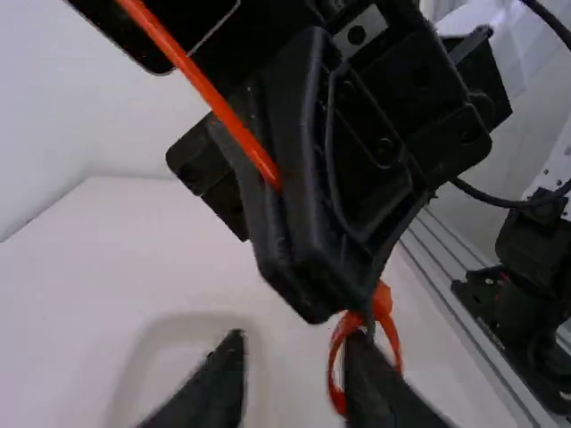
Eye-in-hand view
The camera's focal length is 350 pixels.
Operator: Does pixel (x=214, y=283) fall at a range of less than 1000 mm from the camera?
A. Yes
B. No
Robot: A
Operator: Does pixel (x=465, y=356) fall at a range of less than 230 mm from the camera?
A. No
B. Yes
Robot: A
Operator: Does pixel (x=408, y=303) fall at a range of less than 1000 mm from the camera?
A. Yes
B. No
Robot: A
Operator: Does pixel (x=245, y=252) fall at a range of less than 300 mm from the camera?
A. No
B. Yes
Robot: A
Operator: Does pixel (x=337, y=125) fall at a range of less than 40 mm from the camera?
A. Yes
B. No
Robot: B
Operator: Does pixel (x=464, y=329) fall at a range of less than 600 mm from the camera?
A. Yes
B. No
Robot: A
